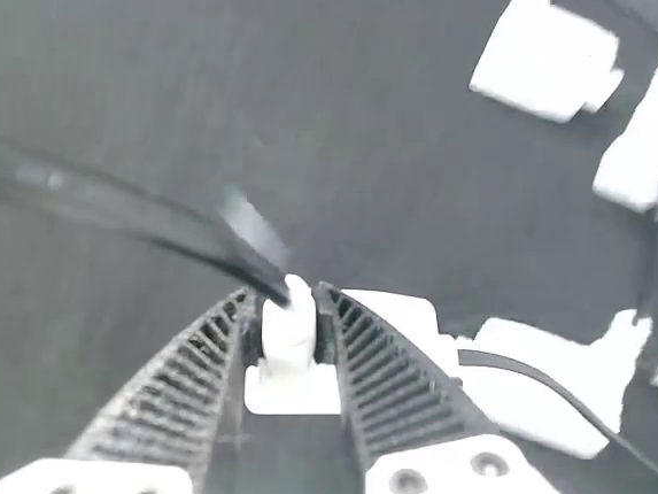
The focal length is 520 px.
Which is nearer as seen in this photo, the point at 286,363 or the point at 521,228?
the point at 286,363

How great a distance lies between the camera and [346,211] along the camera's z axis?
0.681 feet

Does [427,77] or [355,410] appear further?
[427,77]

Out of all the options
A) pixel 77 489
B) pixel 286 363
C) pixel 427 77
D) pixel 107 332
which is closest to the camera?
pixel 77 489

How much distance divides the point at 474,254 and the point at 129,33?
17.5 centimetres

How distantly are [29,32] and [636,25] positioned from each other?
0.271 metres

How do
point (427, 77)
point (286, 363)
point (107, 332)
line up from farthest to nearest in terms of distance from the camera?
point (427, 77)
point (107, 332)
point (286, 363)

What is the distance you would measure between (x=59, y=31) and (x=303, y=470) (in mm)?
207

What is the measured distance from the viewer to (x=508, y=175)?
0.697ft

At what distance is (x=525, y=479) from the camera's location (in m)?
0.077

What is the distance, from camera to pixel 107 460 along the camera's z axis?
0.255 feet

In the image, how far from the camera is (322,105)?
22.1 cm

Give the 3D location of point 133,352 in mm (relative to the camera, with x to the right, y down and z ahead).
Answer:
(-71, 38, 192)

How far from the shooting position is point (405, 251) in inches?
7.99

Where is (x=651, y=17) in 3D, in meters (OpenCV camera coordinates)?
(0.150, -0.106, 0.234)

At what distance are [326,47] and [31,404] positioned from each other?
0.182m

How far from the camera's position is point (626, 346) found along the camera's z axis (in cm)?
19.3

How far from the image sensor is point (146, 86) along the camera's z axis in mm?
222

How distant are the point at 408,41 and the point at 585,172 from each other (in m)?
0.095

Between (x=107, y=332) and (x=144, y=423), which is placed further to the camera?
(x=107, y=332)

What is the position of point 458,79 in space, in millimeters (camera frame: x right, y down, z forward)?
(57, -73, 224)

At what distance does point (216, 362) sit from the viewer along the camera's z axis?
106 millimetres

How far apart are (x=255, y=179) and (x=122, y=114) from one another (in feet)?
0.205
